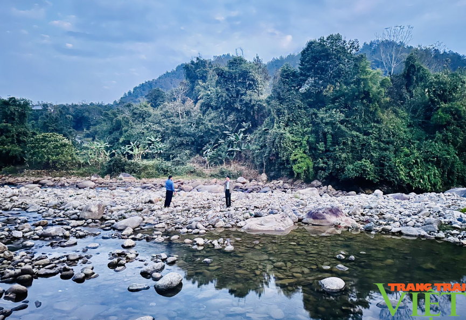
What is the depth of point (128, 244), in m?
7.441
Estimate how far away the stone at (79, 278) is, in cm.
552.3
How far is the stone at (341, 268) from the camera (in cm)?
602.3
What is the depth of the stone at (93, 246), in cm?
736.3
